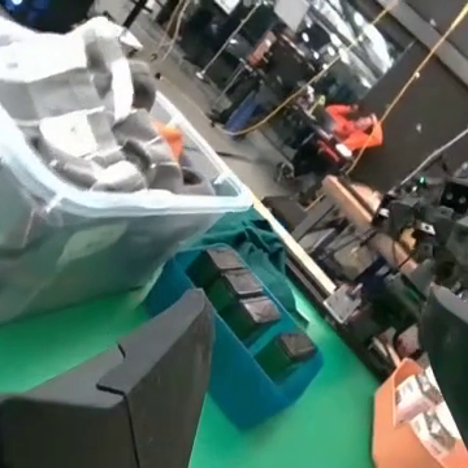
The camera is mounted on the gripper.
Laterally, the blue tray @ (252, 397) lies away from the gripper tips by 0.035m to the left.
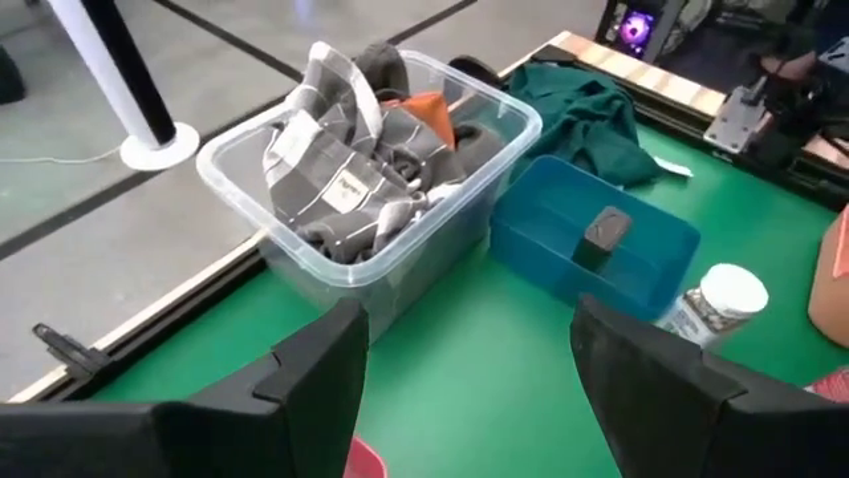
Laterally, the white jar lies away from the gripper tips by 0.217m to the right.
